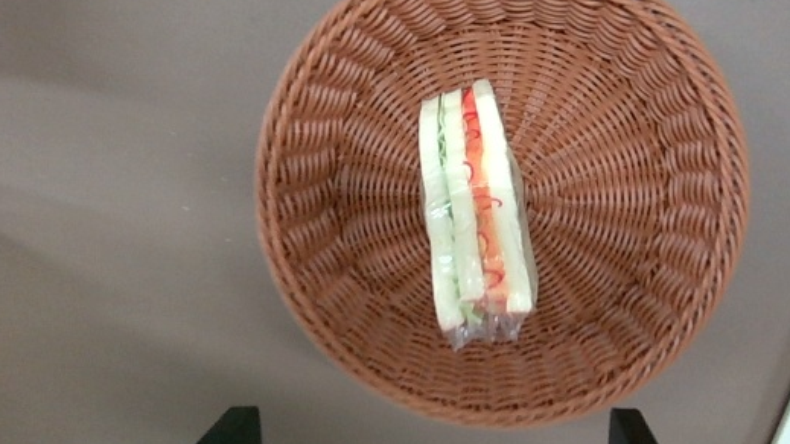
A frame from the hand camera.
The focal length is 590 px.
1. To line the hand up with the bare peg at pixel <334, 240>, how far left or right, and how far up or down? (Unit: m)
No bare peg in this image
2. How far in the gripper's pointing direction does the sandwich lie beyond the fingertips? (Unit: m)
0.15
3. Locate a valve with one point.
Not in view
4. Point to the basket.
<633, 69>
